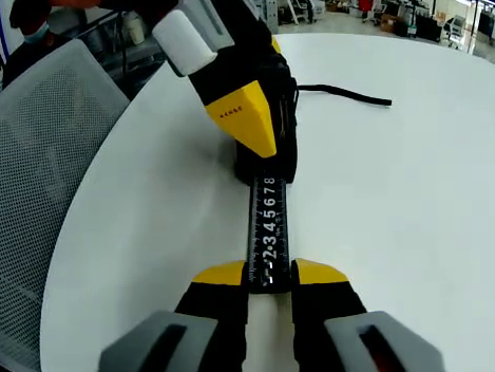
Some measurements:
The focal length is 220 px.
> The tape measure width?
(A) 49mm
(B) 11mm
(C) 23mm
(C)
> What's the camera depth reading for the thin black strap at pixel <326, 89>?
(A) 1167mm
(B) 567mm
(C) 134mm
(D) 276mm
(D)
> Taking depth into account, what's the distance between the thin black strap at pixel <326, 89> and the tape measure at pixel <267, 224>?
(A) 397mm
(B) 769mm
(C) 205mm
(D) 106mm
(C)
